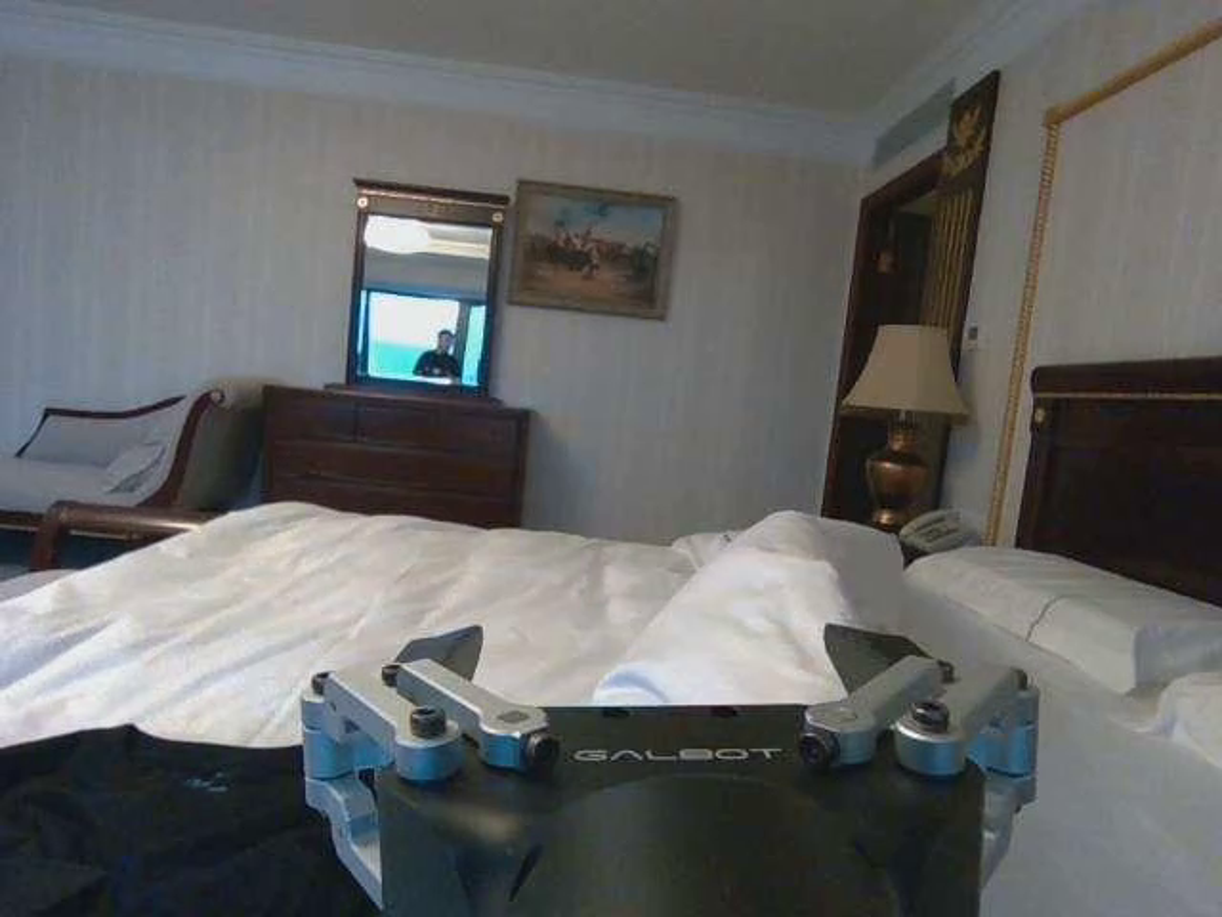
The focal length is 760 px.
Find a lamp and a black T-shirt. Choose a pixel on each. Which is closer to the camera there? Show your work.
Lamp: at (905, 381), depth ≈ 243.3 cm
Black T-shirt: at (434, 363), depth ≈ 362.0 cm
Depths: 243.3 < 362.0
Answer: lamp
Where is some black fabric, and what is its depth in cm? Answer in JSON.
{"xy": [121, 820], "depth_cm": 51.5}
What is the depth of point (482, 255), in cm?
358.0
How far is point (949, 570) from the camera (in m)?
1.81
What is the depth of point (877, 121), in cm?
354.2
